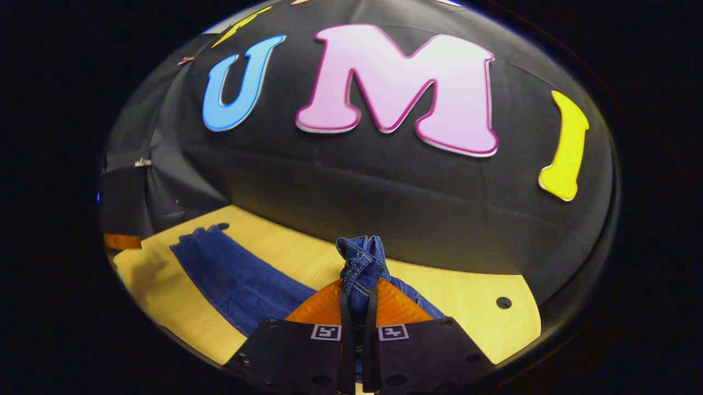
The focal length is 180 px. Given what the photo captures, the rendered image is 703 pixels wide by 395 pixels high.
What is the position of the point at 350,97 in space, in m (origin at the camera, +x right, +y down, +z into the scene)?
(-0.004, -0.208, 0.258)

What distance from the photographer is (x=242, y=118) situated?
327 mm

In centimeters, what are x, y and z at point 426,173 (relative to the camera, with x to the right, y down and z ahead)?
(13.4, -5.9, 29.5)

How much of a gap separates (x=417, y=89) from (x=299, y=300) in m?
0.491

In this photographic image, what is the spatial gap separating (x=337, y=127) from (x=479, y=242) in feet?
1.400

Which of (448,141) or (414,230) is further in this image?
(414,230)

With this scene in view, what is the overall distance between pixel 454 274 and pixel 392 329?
0.455 metres

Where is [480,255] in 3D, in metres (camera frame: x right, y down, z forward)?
(0.334, 0.158, 0.349)

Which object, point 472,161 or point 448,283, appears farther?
point 448,283

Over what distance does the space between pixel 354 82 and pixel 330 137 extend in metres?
0.130

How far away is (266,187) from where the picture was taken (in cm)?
43.8

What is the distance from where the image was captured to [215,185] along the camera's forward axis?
21.51 inches

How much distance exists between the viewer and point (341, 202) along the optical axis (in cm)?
38.8

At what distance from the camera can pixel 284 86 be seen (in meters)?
0.270

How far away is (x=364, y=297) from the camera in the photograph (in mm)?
109

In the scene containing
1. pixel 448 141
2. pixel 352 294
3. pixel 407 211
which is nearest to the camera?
pixel 352 294

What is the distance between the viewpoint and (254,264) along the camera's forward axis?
13.94 inches

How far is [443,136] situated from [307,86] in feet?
0.893

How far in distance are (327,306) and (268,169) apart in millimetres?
400

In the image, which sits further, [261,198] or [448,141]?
[261,198]

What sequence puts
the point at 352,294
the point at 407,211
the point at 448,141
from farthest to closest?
the point at 407,211 > the point at 448,141 > the point at 352,294

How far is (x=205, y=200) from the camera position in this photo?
0.596 meters

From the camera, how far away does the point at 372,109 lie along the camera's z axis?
0.859ft
